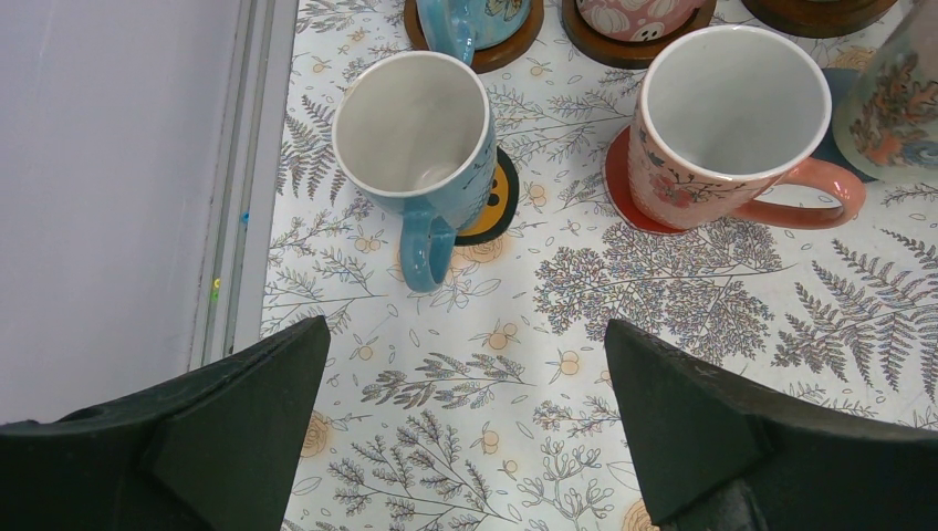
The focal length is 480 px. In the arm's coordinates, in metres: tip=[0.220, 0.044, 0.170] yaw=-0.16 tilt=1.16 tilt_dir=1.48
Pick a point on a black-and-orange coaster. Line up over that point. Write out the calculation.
Black-and-orange coaster: at (497, 216)
Where the gripper would land: (505, 370)
Gap right in the image: about -0.005 m
Gap up in the image: about 0.105 m
Image right, in the arm's axes = (cos(yaw), sin(yaw)) = (cos(-0.16), sin(-0.16)) = (0.987, -0.159)
Image up, in the arm's axes = (-sin(yaw), cos(yaw)) = (0.159, 0.987)
Move = gap right * image right + gap up * image up = -0.005 * (0.987, -0.159) + 0.105 * (0.159, 0.987) = (0.012, 0.104) m
Target = tip + move = (0.220, 0.044) + (0.012, 0.104) = (0.232, 0.148) m
Length of the move = sqrt(0.012^2 + 0.104^2) = 0.105 m
Lined up before moving (within 0.02 m)? 0.105 >= 0.02, so no
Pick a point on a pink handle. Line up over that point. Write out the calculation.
Pink handle: at (815, 174)
Where the gripper would land: (505, 370)
Gap right in the image: about 0.155 m
Gap up in the image: about 0.084 m
Image right, in the arm's axes = (cos(yaw), sin(yaw)) = (cos(-0.16), sin(-0.16)) = (0.987, -0.159)
Image up, in the arm's axes = (-sin(yaw), cos(yaw)) = (0.159, 0.987)
Move = gap right * image right + gap up * image up = 0.155 * (0.987, -0.159) + 0.084 * (0.159, 0.987) = (0.166, 0.058) m
Target = tip + move = (0.220, 0.044) + (0.166, 0.058) = (0.386, 0.102) m
Length of the move = sqrt(0.166^2 + 0.058^2) = 0.176 m
Lined up before moving (within 0.02 m)? 0.176 >= 0.02, so no
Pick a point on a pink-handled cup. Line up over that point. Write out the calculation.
Pink-handled cup: at (728, 127)
Where the gripper would land: (505, 370)
Gap right in the image: about 0.134 m
Gap up in the image: about 0.132 m
Image right, in the arm's axes = (cos(yaw), sin(yaw)) = (cos(-0.16), sin(-0.16)) = (0.987, -0.159)
Image up, in the arm's axes = (-sin(yaw), cos(yaw)) = (0.159, 0.987)
Move = gap right * image right + gap up * image up = 0.134 * (0.987, -0.159) + 0.132 * (0.159, 0.987) = (0.153, 0.109) m
Target = tip + move = (0.220, 0.044) + (0.153, 0.109) = (0.373, 0.153) m
Length of the move = sqrt(0.153^2 + 0.109^2) = 0.188 m
Lined up before moving (within 0.02 m)? 0.188 >= 0.02, so no
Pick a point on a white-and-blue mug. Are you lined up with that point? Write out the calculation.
White-and-blue mug: at (412, 124)
Where the gripper would land: (505, 370)
Gap right in the image: about -0.051 m
Gap up in the image: about 0.146 m
Image right, in the arm's axes = (cos(yaw), sin(yaw)) = (cos(-0.16), sin(-0.16)) = (0.987, -0.159)
Image up, in the arm's axes = (-sin(yaw), cos(yaw)) = (0.159, 0.987)
Move = gap right * image right + gap up * image up = -0.051 * (0.987, -0.159) + 0.146 * (0.159, 0.987) = (-0.027, 0.152) m
Target = tip + move = (0.220, 0.044) + (-0.027, 0.152) = (0.193, 0.196) m
Length of the move = sqrt((-0.027)^2 + 0.152^2) = 0.154 m
Lined up (within 0.02 m)? 0.154 >= 0.02, so no
